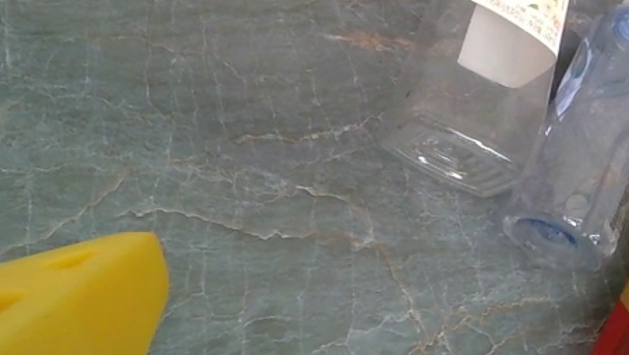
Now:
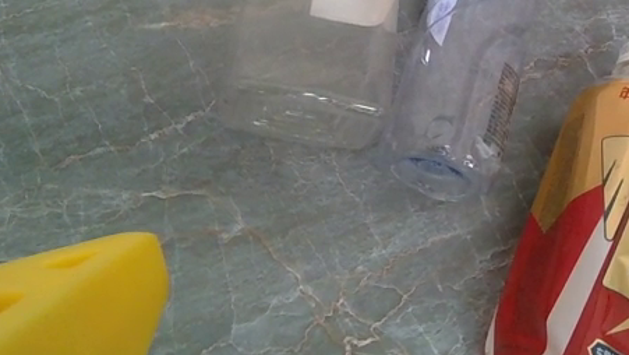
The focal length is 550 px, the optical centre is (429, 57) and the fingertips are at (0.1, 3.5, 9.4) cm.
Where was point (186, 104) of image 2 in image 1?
[345, 114]
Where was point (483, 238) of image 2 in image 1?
[568, 311]
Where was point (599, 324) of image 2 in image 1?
out of view
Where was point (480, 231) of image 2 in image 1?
[567, 303]
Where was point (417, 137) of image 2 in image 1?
[555, 205]
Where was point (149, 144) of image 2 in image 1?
[310, 142]
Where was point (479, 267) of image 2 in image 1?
[561, 338]
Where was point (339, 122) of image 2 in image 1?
[482, 169]
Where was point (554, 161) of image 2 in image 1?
out of view
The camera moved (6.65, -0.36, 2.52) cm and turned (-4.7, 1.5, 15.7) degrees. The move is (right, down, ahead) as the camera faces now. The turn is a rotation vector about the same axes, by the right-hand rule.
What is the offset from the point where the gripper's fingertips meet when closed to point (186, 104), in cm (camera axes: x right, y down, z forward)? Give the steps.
Same point in image 1: (345, 114)
Lens distortion: small
Corrected for the turn = (345, 114) rotated by (4.7, -1.5, -15.7) degrees = (343, 92)
Disparity in x = 343 - 186 = 157 px
Pixels from centre = 343 - 429 = -86 px
Depth = (focal length * move right - pixels from centre * move ahead) / disparity = (550 * 6.65 - (-86) * 2.52) / 157 = (3657.5 - (-216.72)) / 157 = 3874.22 / 157 = 24.7 cm
Right of the camera = (x - centre x) * depth / focal length = (186 - 429) * 24.7 / 550 = -10.9 cm
Down from the camera = (y - centre y) * depth / focal length = (104 - 57) * 24.7 / 550 = 2.1 cm
From the fingertips = (right, down, depth) - fingertips = (-10.9, 2.1, 24.7) - (0.1, 3.5, 9.4) = (-11.0, -1.4, 15.3) cm
Between the fingers? no
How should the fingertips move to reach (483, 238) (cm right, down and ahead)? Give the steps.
Same point in image 1: (568, 311)
Lens distortion: small
Corrected for the turn = (568, 311) rotated by (4.7, -1.5, -15.7) degrees = (604, 214)
Disparity in x = 604 - 483 = 121 px
Pixels from centre = 604 - 429 = 175 px
Depth = (focal length * move right - pixels from centre * move ahead) / disparity = (550 * 6.65 - 175 * 2.52) / 121 = (3657.5 - 441) / 121 = 3216.5 / 121 = 26.6 cm
Right of the camera = (x - centre x) * depth / focal length = (483 - 429) * 26.6 / 550 = 2.6 cm
Down from the camera = (y - centre y) * depth / focal length = (238 - 57) * 26.6 / 550 = 8.8 cm
From the fingertips = (right, down, depth) - fingertips = (2.6, 8.8, 26.6) - (0.1, 3.5, 9.4) = (2.5, 5.3, 17.2) cm
Between the fingers? no
